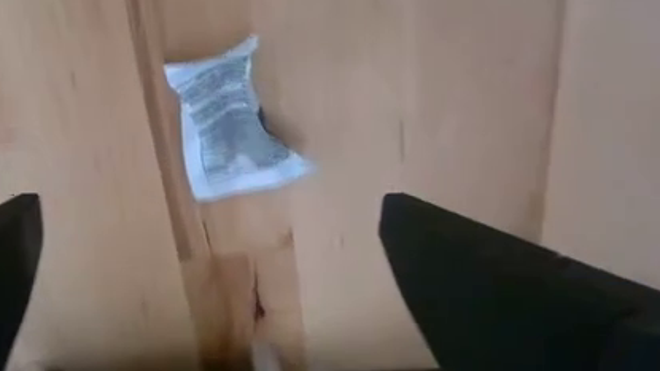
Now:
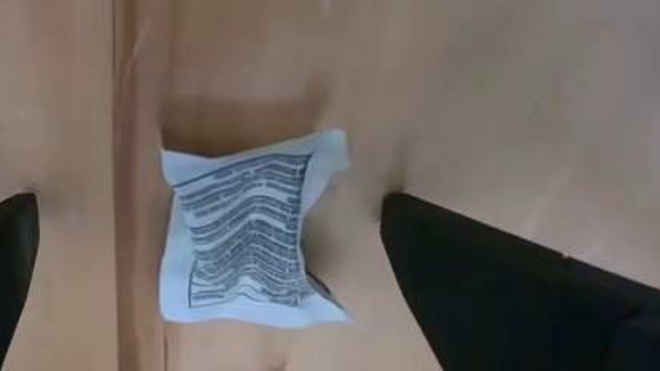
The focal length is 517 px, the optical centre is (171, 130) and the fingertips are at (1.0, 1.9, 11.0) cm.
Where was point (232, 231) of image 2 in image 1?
[218, 115]
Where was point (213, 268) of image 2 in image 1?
[211, 142]
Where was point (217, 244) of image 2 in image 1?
[209, 124]
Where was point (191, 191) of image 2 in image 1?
[185, 90]
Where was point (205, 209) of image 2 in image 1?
[195, 99]
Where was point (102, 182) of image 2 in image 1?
[139, 104]
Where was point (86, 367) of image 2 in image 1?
[155, 256]
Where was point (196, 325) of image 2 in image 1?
[220, 204]
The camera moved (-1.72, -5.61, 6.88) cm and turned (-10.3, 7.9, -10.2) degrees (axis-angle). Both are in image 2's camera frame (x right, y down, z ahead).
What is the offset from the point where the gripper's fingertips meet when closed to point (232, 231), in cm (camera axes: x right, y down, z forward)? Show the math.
Same point in image 1: (218, 115)
Lens distortion: small
With the camera's turn undone = (218, 115) rotated by (10.3, -7.9, 10.2) degrees = (157, 23)
Disparity in y = 23 - 231 = -208 px
Pixels from centre = 23 - 130 = -107 px
Depth = (focal length * move down - pixels from centre * move ahead) / disparity = (517 * (-5.61) - (-107) * 6.88) / (-208) = (-2900.37 - (-736.16)) / (-208) = -2164.21 / (-208) = 10.4 cm
Right of the camera = (x - centre x) * depth / focal length = (232 - 171) * 10.4 / 517 = 1.2 cm
Down from the camera = (y - centre y) * depth / focal length = (231 - 130) * 10.4 / 517 = 2.0 cm
From the fingertips = (right, down, depth) - fingertips = (1.2, 2.0, 10.4) - (1.0, 1.9, 11.0) = (0.2, 0.1, -0.6) cm
Would the fingertips close on that exact spot? yes
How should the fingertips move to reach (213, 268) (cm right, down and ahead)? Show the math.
Same point in image 1: (211, 142)
Lens distortion: small
With the camera's turn undone = (211, 142) rotated by (10.3, -7.9, 10.2) degrees = (145, 49)
Disparity in y = 49 - 268 = -219 px
Pixels from centre = 49 - 130 = -81 px
Depth = (focal length * move down - pixels from centre * move ahead) / disparity = (517 * (-5.61) - (-81) * 6.88) / (-219) = (-2900.37 - (-557.28)) / (-219) = -2343.09 / (-219) = 10.7 cm
Right of the camera = (x - centre x) * depth / focal length = (213 - 171) * 10.7 / 517 = 0.9 cm
Down from the camera = (y - centre y) * depth / focal length = (268 - 130) * 10.7 / 517 = 2.9 cm
From the fingertips = (right, down, depth) - fingertips = (0.9, 2.9, 10.7) - (1.0, 1.9, 11.0) = (-0.1, 1.0, -0.3) cm
Would the fingertips close on that exact spot? yes
